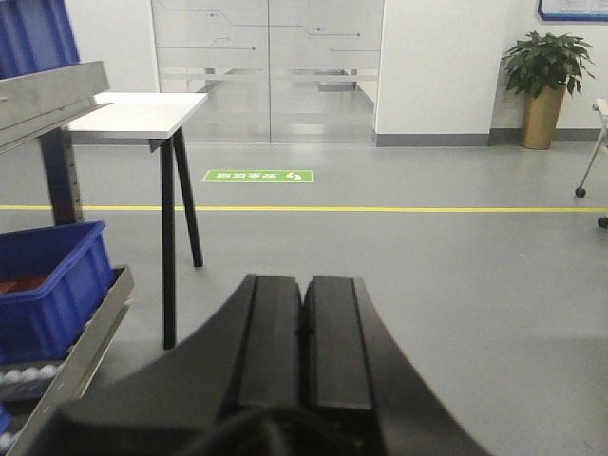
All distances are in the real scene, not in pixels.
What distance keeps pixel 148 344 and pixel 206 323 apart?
1.547m

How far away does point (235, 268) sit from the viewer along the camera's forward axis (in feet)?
6.707

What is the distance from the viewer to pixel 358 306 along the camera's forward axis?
10.4 cm

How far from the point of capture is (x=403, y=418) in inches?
2.79

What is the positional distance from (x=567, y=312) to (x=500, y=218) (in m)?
0.946

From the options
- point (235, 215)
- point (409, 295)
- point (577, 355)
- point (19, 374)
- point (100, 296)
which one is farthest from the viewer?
point (235, 215)

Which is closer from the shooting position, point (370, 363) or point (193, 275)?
point (370, 363)

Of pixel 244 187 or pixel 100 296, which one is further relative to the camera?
pixel 244 187

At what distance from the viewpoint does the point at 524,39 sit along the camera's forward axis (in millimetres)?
3689

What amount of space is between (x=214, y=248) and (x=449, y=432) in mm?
2195

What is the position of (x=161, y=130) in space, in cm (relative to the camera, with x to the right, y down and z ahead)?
(-34.7, -20.2, 123.9)

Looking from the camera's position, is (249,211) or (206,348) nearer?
(206,348)

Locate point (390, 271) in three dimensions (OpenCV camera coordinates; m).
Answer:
(0.435, 0.285, 2.114)

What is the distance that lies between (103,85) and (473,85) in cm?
320.4

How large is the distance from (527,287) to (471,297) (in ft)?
0.850

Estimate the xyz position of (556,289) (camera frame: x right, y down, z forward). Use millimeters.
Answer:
(1064, 331, 1932)

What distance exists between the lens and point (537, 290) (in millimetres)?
1939

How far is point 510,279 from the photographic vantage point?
2022 mm

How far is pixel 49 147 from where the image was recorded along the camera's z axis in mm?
1188

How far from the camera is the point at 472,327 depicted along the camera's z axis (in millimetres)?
1719

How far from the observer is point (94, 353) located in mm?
1186

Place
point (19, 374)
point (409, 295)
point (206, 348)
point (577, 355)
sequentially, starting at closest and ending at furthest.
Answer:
point (206, 348) < point (19, 374) < point (577, 355) < point (409, 295)

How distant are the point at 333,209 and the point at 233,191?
68.6 centimetres
